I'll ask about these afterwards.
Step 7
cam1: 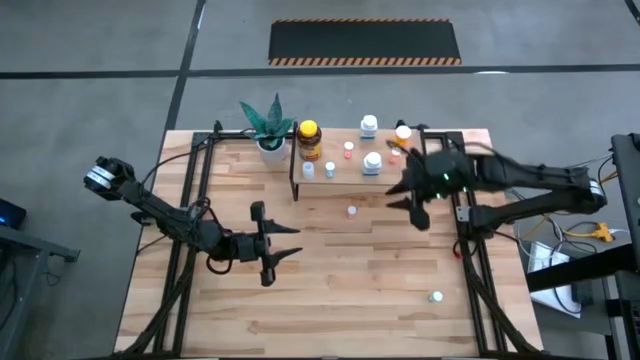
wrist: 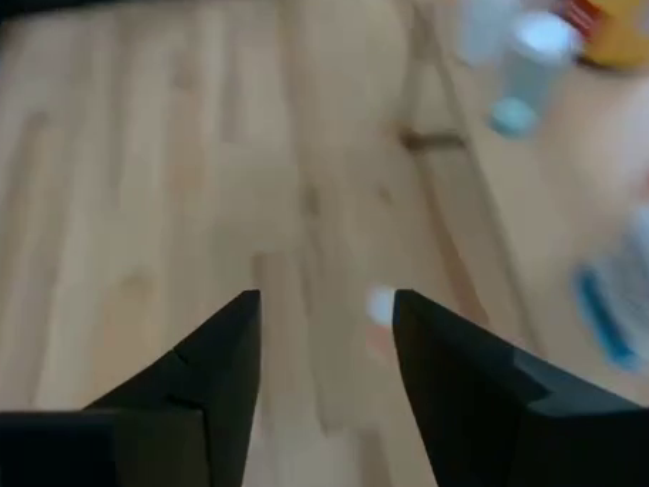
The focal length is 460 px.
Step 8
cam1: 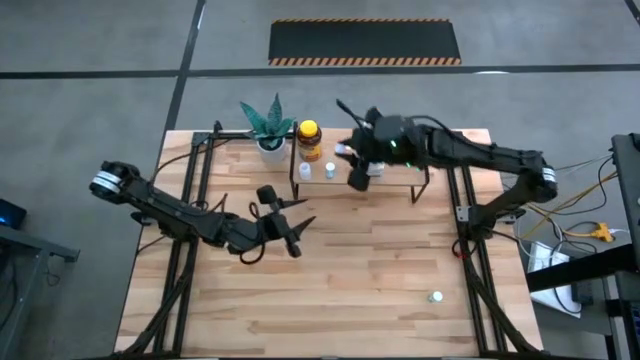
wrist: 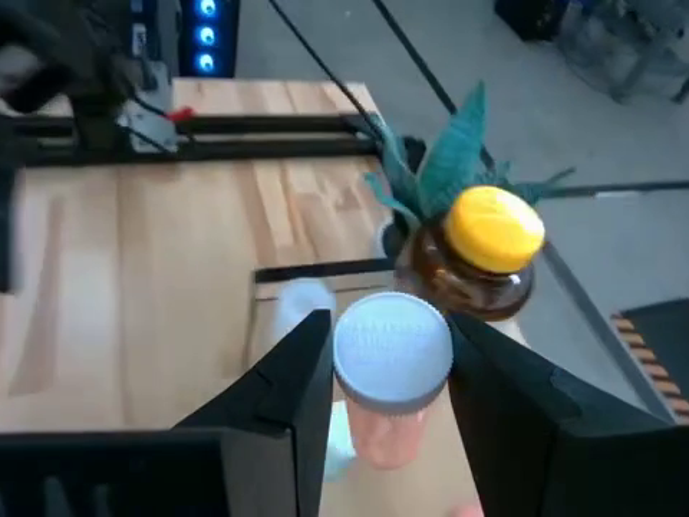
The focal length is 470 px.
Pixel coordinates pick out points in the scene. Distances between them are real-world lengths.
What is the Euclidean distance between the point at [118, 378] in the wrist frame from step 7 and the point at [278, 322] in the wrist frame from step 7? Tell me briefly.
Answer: Around 135 mm.
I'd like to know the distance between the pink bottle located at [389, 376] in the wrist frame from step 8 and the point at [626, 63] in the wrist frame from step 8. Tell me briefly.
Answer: Around 4120 mm.
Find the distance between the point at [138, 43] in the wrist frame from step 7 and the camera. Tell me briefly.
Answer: About 566 mm from the camera.
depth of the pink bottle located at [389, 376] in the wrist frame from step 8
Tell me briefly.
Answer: Depth: 96 mm.
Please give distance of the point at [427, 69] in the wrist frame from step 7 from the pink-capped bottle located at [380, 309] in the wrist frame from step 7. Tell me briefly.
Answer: Best guess: 286 mm.
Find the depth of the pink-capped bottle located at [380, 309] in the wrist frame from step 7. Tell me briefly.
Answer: Somewhere near 383 mm.
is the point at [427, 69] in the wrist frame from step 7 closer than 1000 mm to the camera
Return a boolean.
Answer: true
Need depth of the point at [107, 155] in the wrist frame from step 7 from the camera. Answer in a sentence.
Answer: The depth is 478 mm.
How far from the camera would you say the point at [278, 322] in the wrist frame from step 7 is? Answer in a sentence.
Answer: The camera is 381 mm from the point at [278, 322] in the wrist frame from step 7.
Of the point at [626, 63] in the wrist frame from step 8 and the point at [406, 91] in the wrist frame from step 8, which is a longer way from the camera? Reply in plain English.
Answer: Probably the point at [626, 63] in the wrist frame from step 8.
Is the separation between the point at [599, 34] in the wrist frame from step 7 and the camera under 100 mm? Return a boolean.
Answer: false
